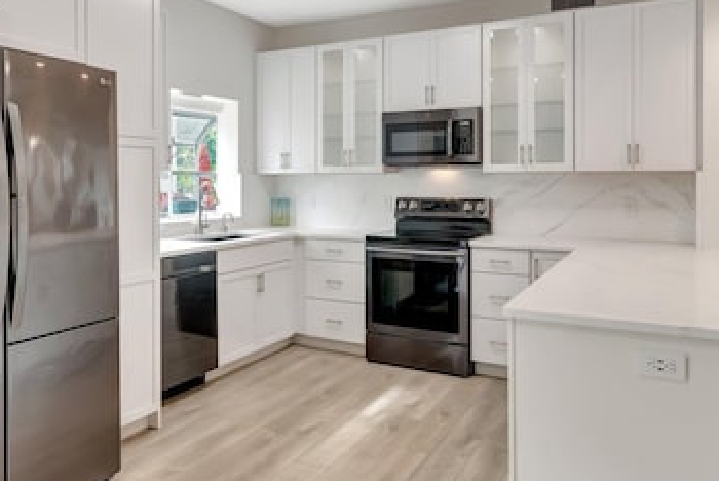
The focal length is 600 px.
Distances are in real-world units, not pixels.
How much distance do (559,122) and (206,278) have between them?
2.46m

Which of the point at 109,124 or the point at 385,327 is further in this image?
the point at 385,327

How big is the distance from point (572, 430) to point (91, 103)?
2.08m

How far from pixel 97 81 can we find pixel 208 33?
2.05 metres

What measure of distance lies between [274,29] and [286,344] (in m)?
2.61

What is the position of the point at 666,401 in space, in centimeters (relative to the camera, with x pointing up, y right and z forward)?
(-44, 86, 177)

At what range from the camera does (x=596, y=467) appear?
1860 mm

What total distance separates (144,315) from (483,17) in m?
3.08

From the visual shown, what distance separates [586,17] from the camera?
369 centimetres

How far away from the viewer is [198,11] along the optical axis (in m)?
4.08

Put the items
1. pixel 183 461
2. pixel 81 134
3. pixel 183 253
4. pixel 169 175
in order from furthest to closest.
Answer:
pixel 169 175 > pixel 183 253 > pixel 183 461 > pixel 81 134

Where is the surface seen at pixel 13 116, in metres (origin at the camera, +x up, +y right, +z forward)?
(0.43, -1.20, 1.98)

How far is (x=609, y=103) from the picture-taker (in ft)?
12.2

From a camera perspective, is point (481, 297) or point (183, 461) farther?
point (481, 297)

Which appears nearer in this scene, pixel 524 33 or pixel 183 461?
pixel 183 461

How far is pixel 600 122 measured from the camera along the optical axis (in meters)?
3.74

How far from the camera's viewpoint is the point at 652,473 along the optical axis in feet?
5.88

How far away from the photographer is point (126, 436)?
298 cm

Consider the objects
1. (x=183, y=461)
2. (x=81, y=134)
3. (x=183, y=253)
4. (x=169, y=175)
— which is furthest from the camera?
(x=169, y=175)

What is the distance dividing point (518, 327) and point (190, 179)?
308cm

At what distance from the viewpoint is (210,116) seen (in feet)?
14.8

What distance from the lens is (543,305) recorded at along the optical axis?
188 cm

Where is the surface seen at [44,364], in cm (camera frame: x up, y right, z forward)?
(-45, -116, 220)
